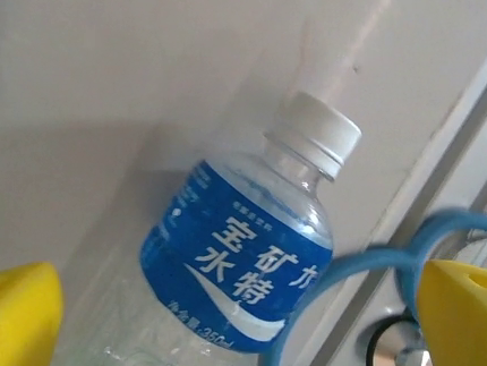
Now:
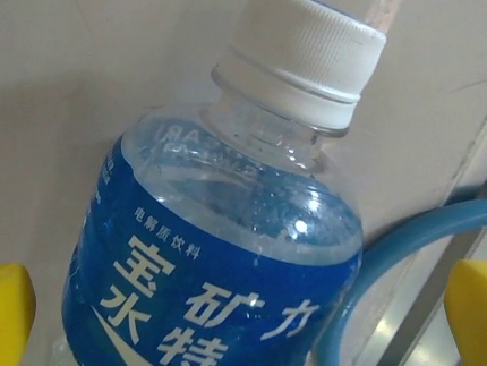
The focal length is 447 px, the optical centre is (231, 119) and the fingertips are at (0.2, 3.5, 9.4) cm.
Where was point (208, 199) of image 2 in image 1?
[274, 200]
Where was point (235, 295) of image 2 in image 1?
[285, 254]
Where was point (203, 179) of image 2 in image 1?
[269, 190]
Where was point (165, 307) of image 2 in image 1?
[245, 259]
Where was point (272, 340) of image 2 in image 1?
[293, 287]
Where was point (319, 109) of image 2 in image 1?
[326, 162]
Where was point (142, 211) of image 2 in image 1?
[238, 203]
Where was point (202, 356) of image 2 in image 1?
[258, 291]
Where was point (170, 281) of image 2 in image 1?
[251, 243]
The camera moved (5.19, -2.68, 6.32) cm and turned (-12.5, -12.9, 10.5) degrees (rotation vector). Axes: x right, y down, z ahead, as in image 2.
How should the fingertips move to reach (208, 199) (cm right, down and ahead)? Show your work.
In image 1: (274, 200)
Lens distortion: small
Without the rotation = (274, 200) rotated by (12.5, 12.9, -10.5) degrees = (384, 84)
Shift in x = 384 - 208 = 176 px
Pixels from centre = 384 - 231 = 153 px
Depth = (focal length · move right - pixels from centre · move ahead) / shift = (447 · 5.19 - 153 · 6.32) / 176 = (2319.93 - 966.96) / 176 = 1352.97 / 176 = 7.7 cm
Right of the camera = (x - centre x) · depth / focal length = (208 - 231) · 7.7 / 447 = -0.4 cm
Down from the camera = (y - centre y) · depth / focal length = (199 - 119) · 7.7 / 447 = 1.4 cm
From the fingertips = (right, down, depth) - fingertips = (-0.4, 1.4, 7.7) - (0.2, 3.5, 9.4) = (-0.6, -2.1, -1.7) cm
Between the fingers? no
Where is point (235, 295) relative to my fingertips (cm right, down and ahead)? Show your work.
In image 1: (285, 254)
Lens distortion: small
Without the rotation = (285, 254) rotated by (12.5, 12.9, -10.5) degrees = (403, 136)
Shift in x = 403 - 235 = 168 px
Pixels from centre = 403 - 231 = 172 px
Depth = (focal length · move right - pixels from centre · move ahead) / shift = (447 · 5.19 - 172 · 6.32) / 168 = (2319.93 - 1087.04) / 168 = 1232.89 / 168 = 7.3 cm
Right of the camera = (x - centre x) · depth / focal length = (235 - 231) · 7.3 / 447 = 0.1 cm
Down from the camera = (y - centre y) · depth / focal length = (295 - 119) · 7.3 / 447 = 2.9 cm
From the fingertips = (right, down, depth) - fingertips = (0.1, 2.9, 7.3) - (0.2, 3.5, 9.4) = (-0.1, -0.6, -2.1) cm
Between the fingers? maybe
